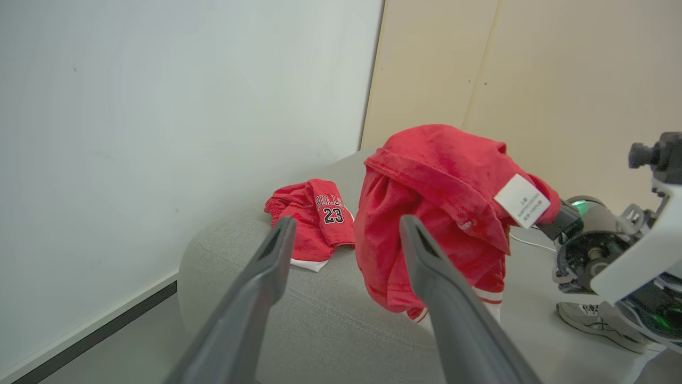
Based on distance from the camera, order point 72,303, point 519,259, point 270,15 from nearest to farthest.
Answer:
point 72,303 < point 270,15 < point 519,259

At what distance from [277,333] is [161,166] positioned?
496 mm

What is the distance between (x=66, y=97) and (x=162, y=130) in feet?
0.60

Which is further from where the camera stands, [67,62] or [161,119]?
[161,119]

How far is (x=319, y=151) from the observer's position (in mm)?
1308

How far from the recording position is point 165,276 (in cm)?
71.0

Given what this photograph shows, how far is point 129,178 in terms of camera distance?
561mm

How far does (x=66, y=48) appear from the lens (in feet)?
1.34

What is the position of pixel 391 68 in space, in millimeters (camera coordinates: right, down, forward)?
(278, -763, 1450)

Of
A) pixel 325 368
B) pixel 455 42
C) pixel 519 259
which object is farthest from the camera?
pixel 455 42

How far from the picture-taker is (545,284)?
97.5cm

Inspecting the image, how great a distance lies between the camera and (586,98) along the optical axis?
1.12 meters

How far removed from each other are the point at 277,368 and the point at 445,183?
42.1 centimetres

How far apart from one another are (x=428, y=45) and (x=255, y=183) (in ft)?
3.75

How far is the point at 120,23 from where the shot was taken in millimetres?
465

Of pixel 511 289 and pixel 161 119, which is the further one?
pixel 511 289

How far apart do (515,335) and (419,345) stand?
60.2 cm

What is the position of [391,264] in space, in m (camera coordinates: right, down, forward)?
(0.041, 0.052, 0.219)

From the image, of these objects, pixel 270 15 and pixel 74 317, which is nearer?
pixel 74 317

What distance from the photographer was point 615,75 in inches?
39.65

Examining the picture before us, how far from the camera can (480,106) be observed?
1319 mm

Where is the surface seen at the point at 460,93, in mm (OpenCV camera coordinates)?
(618, -576, 1345)

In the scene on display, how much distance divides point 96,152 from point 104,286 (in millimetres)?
305
